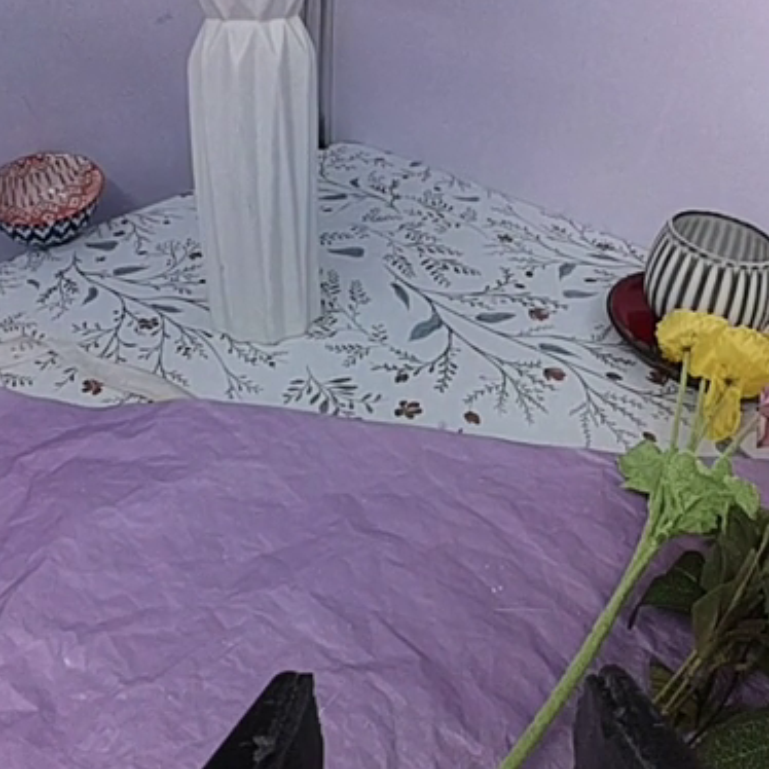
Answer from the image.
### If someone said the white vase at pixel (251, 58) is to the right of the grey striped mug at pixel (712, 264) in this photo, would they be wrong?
Yes.

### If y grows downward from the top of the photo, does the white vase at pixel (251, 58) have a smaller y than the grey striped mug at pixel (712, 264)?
Yes.

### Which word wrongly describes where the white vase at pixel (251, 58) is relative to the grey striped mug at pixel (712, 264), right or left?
Right.

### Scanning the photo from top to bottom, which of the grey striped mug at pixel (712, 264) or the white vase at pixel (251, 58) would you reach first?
The white vase.

